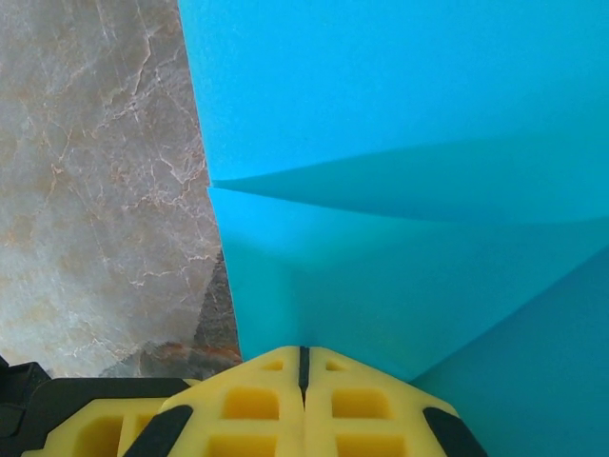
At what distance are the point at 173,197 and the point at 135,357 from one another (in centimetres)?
9.4

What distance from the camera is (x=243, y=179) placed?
9.0cm

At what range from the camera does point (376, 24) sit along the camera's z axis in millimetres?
62

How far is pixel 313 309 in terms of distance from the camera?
0.282 ft

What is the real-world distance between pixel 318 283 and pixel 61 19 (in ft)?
0.448

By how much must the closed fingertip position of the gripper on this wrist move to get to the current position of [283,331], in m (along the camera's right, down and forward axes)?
(-0.007, -0.008, 0.002)

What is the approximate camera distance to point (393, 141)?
0.211 feet

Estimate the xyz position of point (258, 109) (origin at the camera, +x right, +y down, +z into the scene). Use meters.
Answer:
(-0.011, -0.025, 0.082)

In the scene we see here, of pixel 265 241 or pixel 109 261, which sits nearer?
pixel 265 241

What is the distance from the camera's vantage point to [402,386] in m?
0.070

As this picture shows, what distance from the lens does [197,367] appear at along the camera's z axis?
0.438 feet

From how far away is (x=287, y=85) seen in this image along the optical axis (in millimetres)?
75

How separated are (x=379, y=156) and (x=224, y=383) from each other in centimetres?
5.2

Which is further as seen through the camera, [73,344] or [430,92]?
[73,344]

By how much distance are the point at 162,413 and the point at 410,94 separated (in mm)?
67

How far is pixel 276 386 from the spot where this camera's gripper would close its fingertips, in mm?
24

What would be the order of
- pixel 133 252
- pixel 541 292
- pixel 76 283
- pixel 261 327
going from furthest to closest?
pixel 76 283
pixel 133 252
pixel 261 327
pixel 541 292

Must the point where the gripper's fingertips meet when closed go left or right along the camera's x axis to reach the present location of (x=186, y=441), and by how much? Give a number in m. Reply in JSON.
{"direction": "left", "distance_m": 0.018}

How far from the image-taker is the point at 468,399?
6.8 cm

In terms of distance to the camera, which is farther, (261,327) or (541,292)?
(261,327)

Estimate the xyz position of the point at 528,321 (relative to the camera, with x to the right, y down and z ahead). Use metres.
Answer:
(0.035, 0.015, 0.059)

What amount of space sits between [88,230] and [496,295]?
167 millimetres

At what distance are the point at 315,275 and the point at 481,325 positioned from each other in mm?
35

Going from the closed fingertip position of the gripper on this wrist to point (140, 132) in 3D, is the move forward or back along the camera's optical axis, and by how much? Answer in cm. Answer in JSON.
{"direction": "forward", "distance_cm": 2.6}

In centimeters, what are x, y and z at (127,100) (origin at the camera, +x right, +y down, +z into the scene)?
(-5.8, -4.0, 11.9)

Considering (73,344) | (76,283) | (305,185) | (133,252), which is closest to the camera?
(305,185)

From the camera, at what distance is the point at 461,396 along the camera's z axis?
6.9 cm
